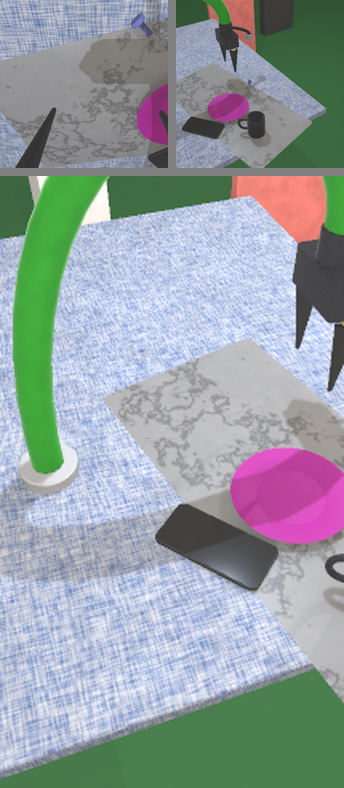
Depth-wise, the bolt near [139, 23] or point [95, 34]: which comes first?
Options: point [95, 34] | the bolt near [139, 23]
the bolt near [139, 23]
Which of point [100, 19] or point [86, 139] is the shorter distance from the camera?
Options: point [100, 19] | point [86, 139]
point [100, 19]
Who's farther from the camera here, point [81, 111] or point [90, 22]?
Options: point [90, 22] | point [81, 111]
point [81, 111]
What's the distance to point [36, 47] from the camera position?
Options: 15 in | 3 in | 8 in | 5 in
8 in
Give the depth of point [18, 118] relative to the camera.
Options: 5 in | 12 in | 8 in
12 in
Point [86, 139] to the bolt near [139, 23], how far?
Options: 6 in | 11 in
11 in
